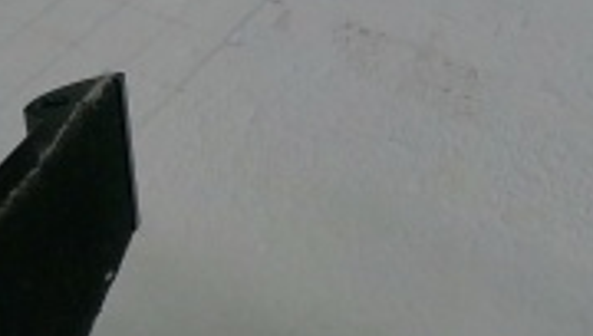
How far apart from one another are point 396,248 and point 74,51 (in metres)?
0.114

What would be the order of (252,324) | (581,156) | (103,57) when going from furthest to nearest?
(103,57)
(581,156)
(252,324)

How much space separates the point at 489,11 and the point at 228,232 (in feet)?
0.363

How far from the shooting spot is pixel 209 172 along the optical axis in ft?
0.596

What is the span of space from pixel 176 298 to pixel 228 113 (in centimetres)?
5.5

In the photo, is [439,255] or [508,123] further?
[508,123]

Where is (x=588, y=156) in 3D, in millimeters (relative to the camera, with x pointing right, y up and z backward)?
(74, 3, -181)

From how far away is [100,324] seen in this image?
15.6cm

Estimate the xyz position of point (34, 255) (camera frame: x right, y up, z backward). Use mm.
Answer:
(-26, -9, -75)

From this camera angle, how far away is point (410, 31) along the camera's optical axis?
0.214m

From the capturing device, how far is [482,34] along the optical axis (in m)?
0.212

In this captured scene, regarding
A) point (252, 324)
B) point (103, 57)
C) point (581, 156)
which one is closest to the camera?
point (252, 324)

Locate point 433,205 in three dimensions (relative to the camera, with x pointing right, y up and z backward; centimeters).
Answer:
(3.3, -0.9, -17.2)

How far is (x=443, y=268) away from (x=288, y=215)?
3.8 cm

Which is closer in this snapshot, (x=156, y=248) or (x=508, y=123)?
(x=156, y=248)

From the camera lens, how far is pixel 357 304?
0.157m

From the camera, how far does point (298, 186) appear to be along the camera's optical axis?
178 mm

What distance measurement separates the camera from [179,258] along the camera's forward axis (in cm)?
16.6

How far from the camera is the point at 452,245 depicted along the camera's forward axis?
0.543 feet

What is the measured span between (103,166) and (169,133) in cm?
9.8

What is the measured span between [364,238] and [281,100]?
0.162 ft

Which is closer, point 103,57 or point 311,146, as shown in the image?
point 311,146

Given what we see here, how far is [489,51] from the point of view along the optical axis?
0.207 metres
